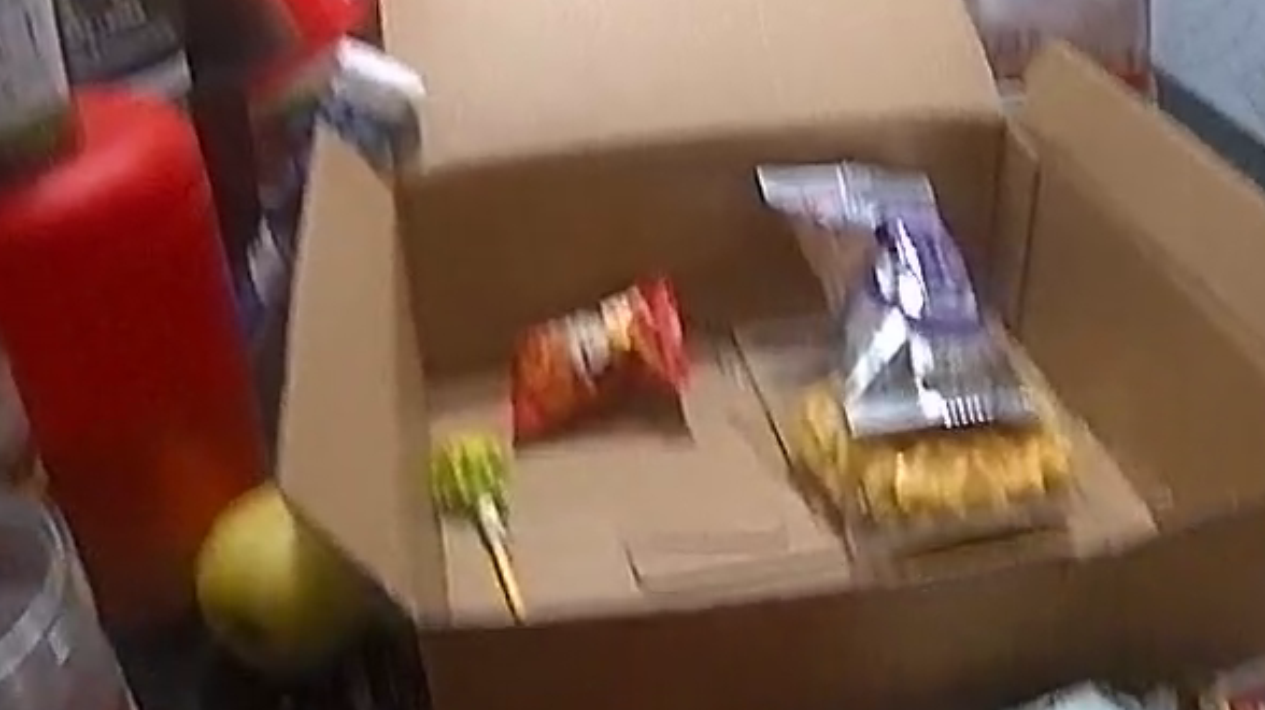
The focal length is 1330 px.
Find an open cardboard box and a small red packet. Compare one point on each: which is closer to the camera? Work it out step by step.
Open cardboard box: at (848, 586), depth ≈ 28.4 cm
Small red packet: at (601, 360), depth ≈ 45.2 cm
Depths: 28.4 < 45.2
Closer: open cardboard box
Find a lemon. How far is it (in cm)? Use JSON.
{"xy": [278, 575], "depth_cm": 34.7}
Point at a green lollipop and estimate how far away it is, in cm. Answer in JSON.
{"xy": [472, 478], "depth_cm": 42.1}
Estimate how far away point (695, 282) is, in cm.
49.8
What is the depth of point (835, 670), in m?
0.302
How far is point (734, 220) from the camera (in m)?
0.488
